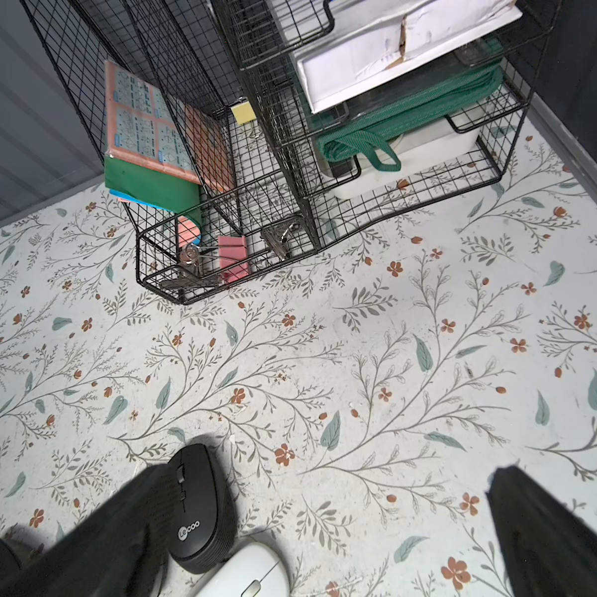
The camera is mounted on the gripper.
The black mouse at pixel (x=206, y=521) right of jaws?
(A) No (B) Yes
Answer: A
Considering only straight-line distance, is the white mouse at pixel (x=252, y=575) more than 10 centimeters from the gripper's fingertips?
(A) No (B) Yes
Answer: B
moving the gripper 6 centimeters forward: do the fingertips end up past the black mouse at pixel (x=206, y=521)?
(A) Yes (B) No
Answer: B
